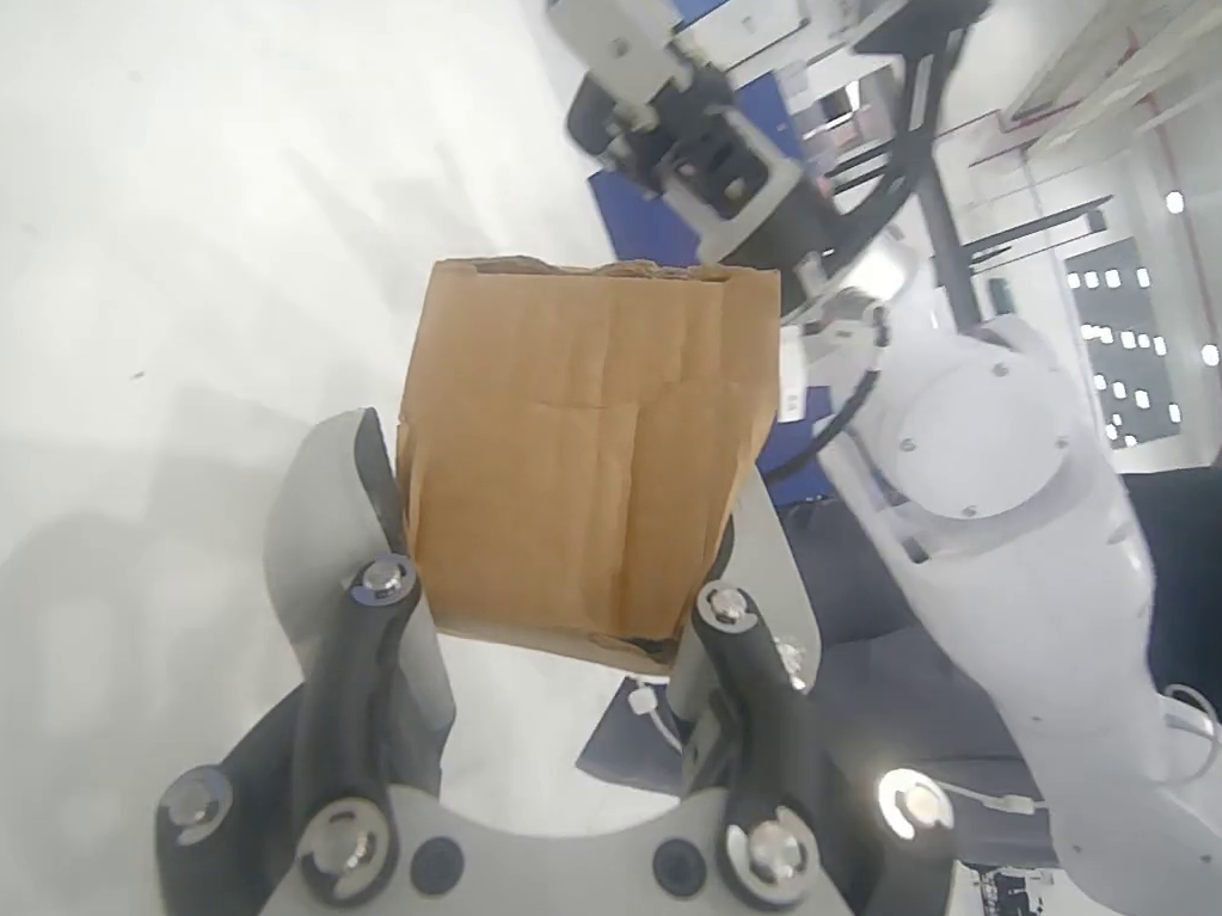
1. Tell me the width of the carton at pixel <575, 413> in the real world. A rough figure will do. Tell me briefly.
Measured across, the carton at pixel <575, 413> comes to 3 inches.
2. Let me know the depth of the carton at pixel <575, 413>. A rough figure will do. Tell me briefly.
The estimated depth of the carton at pixel <575, 413> from the camera is 4 inches.
